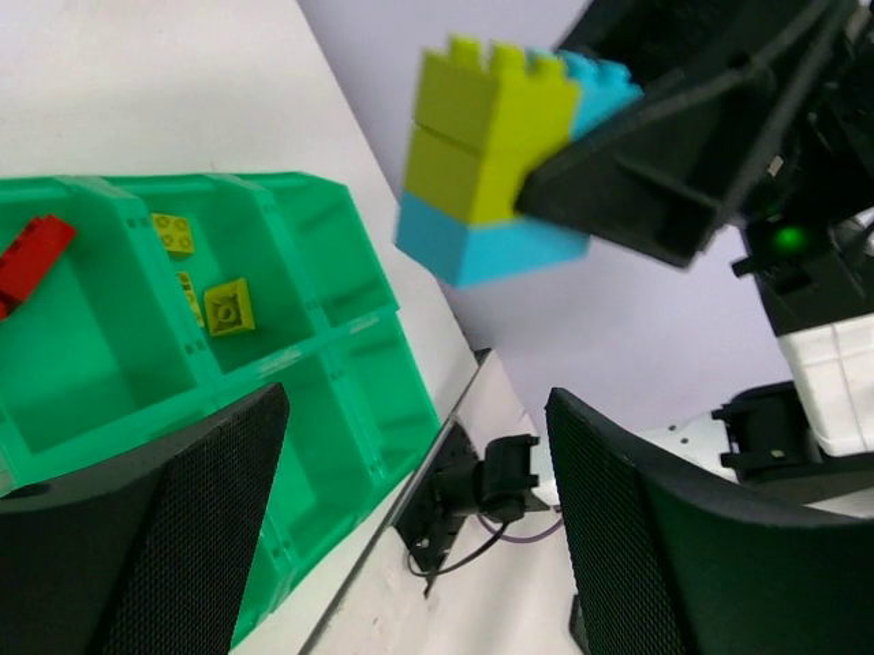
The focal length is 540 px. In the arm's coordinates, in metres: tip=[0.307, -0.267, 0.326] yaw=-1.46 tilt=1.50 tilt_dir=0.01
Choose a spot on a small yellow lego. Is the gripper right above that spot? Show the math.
Small yellow lego: pixel (228, 306)
Going straight down, the gripper lands: left of the image
Error right in the image ≈ 0.089 m
Error up in the image ≈ 0.192 m
Image right, in the arm's axes = (cos(yaw), sin(yaw)) = (cos(-1.46), sin(-1.46)) = (0.111, -0.994)
Image up, in the arm's axes = (-sin(yaw), cos(yaw)) = (0.994, 0.111)
Move = error right · image right + error up · image up = 0.089 · (0.111, -0.994) + 0.192 · (0.994, 0.111) = (0.201, -0.067) m
Target = tip + move = (0.307, -0.267) + (0.201, -0.067) = (0.508, -0.334) m
Distance to move = √(0.201² + (-0.067)²) = 0.212 m
Lined up (within 0.02 m)? 0.212 ≥ 0.02, so no
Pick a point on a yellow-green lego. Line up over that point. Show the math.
Yellow-green lego: pixel (508, 101)
Going straight down, the gripper lands: left of the image
Error right in the image ≈ -0.034 m, after correcting for the viewing angle (in raw pixels, the point is right of the landing spot)
Error up in the image ≈ 0.050 m
Image right, in the arm's axes = (cos(yaw), sin(yaw)) = (cos(-1.46), sin(-1.46)) = (0.111, -0.994)
Image up, in the arm's axes = (-sin(yaw), cos(yaw)) = (0.994, 0.111)
Move = error right · image right + error up · image up = -0.034 · (0.111, -0.994) + 0.050 · (0.994, 0.111) = (0.046, 0.039) m
Target = tip + move = (0.307, -0.267) + (0.046, 0.039) = (0.353, -0.228) m
Distance to move = √(0.046² + 0.039²) = 0.060 m
Lined up before moving (within 0.02 m)? 0.060 ≥ 0.02, so no
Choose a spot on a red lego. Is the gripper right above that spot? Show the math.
Red lego: pixel (34, 251)
Going straight down, the gripper lands: left of the image
Error right in the image ≈ -0.051 m, after correcting for the viewing angle (in raw pixels, the point is right of the landing spot)
Error up in the image ≈ 0.152 m
Image right, in the arm's axes = (cos(yaw), sin(yaw)) = (cos(-1.46), sin(-1.46)) = (0.111, -0.994)
Image up, in the arm's axes = (-sin(yaw), cos(yaw)) = (0.994, 0.111)
Move = error right · image right + error up · image up = -0.051 · (0.111, -0.994) + 0.152 · (0.994, 0.111) = (0.145, 0.068) m
Target = tip + move = (0.307, -0.267) + (0.145, 0.068) = (0.452, -0.199) m
Distance to move = √(0.145² + 0.068²) = 0.160 m
Lined up (within 0.02 m)? 0.160 ≥ 0.02, so no
